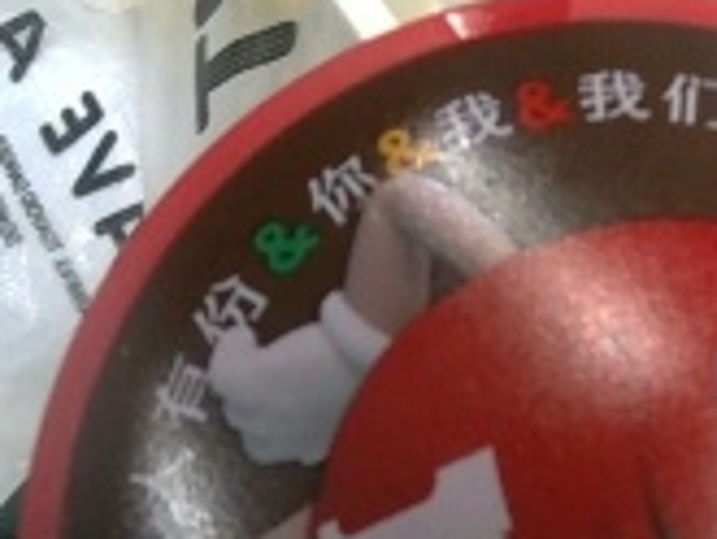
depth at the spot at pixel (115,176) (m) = 0.214
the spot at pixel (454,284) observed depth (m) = 0.068
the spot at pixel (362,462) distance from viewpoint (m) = 0.063
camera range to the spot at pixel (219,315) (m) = 0.067
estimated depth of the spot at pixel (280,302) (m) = 0.067
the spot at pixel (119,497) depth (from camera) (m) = 0.063
